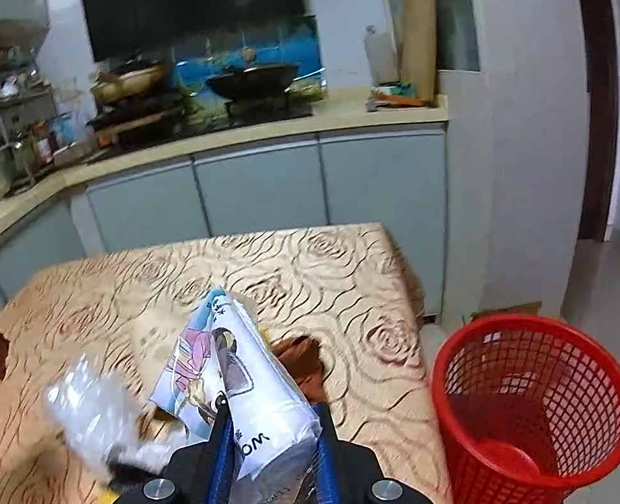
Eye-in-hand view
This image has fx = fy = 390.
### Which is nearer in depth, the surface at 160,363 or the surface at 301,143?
The surface at 160,363.

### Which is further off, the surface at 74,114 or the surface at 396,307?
The surface at 74,114.

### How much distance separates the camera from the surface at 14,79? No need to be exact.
~43 inches.

